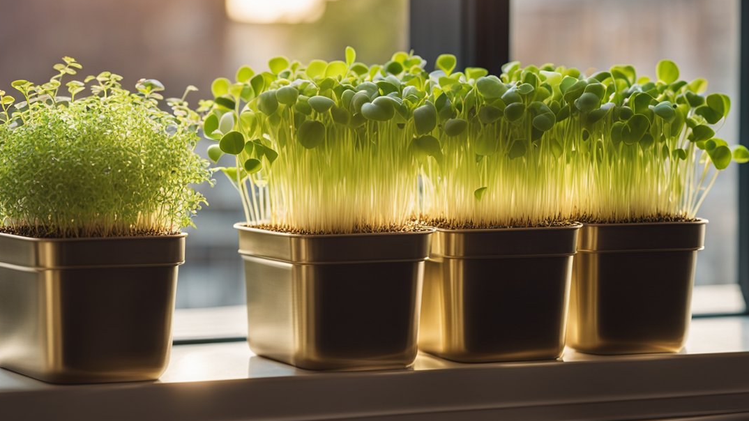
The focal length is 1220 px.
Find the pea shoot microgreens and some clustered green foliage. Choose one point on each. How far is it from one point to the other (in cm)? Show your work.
Pea shoot microgreens: pixel (321, 143), depth ≈ 67.4 cm
Clustered green foliage: pixel (465, 145), depth ≈ 70.7 cm
Difference across the image ≈ 8.4 cm
Depth difference = 70.7 - 67.4 = 3.3 cm
Total distance = sqrt(difference across the image^2 + depth difference^2) = sqrt(8.4^2 + 3.3^2) = 9.0 cm
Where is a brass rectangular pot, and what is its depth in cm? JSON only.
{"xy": [81, 304], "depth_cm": 62.7}
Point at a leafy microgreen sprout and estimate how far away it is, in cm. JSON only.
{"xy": [76, 158], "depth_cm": 63.5}
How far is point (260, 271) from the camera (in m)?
0.69
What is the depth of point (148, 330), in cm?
64.0
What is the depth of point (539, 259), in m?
0.69
